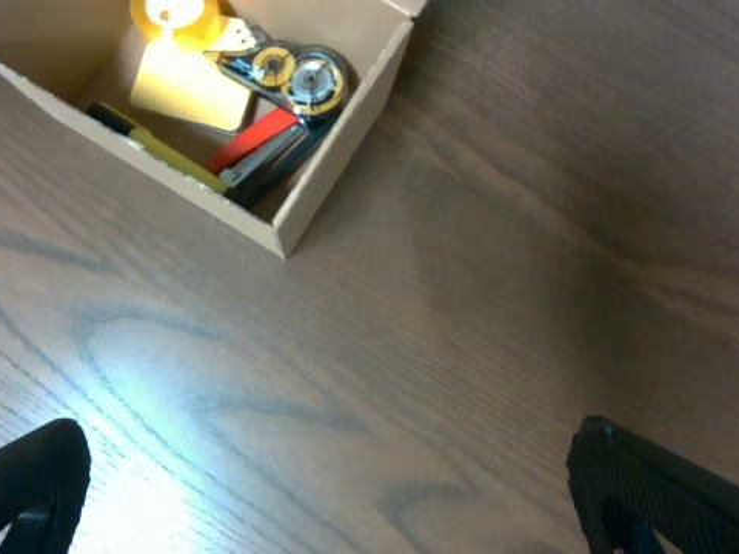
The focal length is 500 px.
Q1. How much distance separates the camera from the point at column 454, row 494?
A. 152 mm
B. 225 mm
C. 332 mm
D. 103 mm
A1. C

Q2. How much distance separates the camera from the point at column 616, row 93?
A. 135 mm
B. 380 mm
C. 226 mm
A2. B

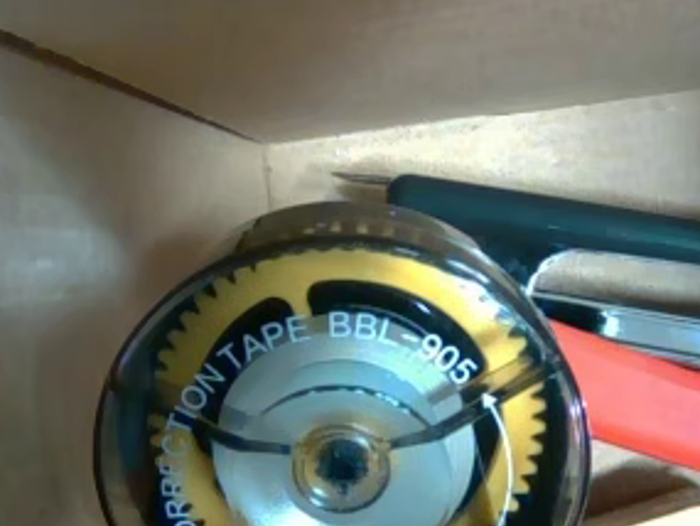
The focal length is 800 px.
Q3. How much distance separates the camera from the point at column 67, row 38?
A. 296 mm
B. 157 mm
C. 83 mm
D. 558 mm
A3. C

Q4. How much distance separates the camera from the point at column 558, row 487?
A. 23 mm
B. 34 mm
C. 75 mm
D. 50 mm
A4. C

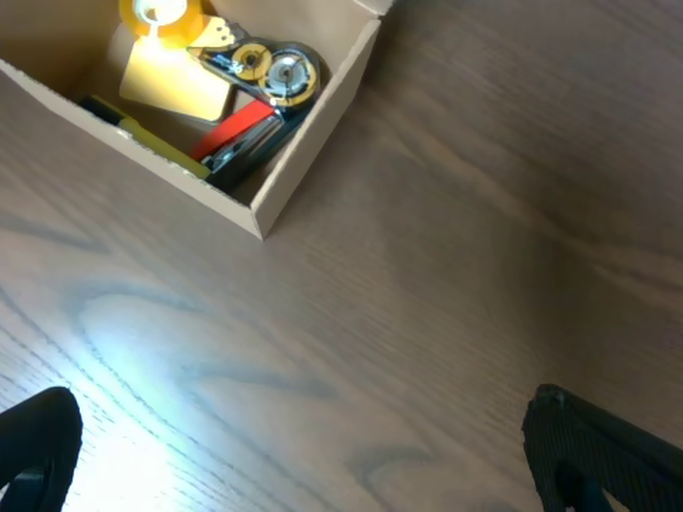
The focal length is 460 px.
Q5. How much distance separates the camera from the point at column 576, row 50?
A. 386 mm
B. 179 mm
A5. A

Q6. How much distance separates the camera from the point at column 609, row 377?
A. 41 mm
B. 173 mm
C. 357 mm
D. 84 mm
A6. C

